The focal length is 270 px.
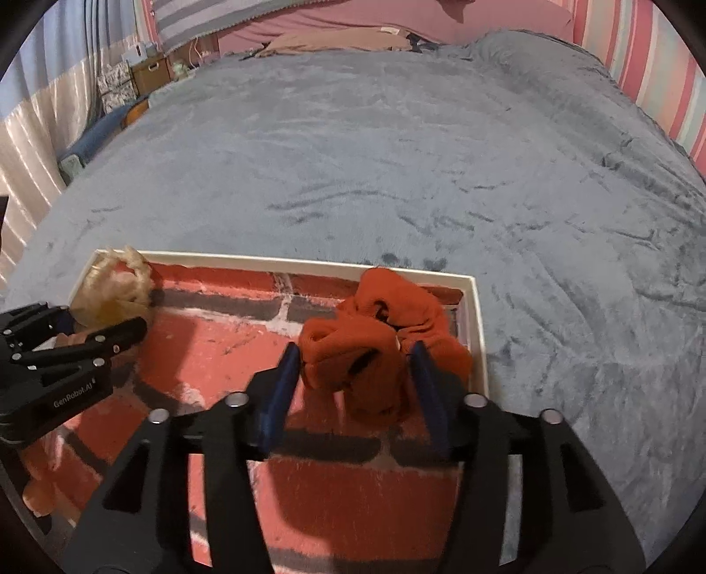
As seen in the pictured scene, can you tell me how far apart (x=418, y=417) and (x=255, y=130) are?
0.411 metres

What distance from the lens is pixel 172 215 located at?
9.66 inches

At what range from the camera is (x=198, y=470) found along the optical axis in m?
0.116

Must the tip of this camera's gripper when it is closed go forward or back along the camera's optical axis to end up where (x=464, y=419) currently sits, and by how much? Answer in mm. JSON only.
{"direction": "back", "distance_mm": 61}

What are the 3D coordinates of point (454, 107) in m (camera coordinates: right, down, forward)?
(0.182, -0.311, 0.395)

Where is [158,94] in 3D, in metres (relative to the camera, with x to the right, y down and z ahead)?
(-1.152, -1.107, 1.010)

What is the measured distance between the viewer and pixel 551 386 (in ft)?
0.465

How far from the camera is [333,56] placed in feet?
2.275

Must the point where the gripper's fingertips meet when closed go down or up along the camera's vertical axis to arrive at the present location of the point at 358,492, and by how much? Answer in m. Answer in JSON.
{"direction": "down", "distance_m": 0.077}

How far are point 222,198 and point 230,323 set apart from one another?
0.485 ft

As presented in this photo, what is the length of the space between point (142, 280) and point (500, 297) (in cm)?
27.8

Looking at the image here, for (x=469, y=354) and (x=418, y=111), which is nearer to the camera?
(x=469, y=354)

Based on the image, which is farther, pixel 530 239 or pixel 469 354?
pixel 530 239

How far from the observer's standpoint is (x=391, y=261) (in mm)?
200

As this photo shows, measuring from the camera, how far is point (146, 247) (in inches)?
8.77

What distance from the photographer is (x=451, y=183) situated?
0.846 feet

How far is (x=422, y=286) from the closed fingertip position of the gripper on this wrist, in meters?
0.061

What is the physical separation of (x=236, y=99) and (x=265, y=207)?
43.7 cm

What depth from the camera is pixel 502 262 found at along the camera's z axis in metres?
0.201

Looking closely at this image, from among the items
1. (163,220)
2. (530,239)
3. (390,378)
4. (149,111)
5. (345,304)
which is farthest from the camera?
(149,111)

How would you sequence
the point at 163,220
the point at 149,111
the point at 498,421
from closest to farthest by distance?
the point at 498,421 → the point at 163,220 → the point at 149,111

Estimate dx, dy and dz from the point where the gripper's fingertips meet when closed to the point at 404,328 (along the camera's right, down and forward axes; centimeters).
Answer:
(2.5, -1.3, 0.6)

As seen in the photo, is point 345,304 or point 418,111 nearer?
point 345,304

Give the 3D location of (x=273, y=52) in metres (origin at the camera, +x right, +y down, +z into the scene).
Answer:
(-0.340, -0.980, 0.828)

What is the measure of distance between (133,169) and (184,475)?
0.503 meters

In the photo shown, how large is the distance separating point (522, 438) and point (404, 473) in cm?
8.6

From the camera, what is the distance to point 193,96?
545 mm
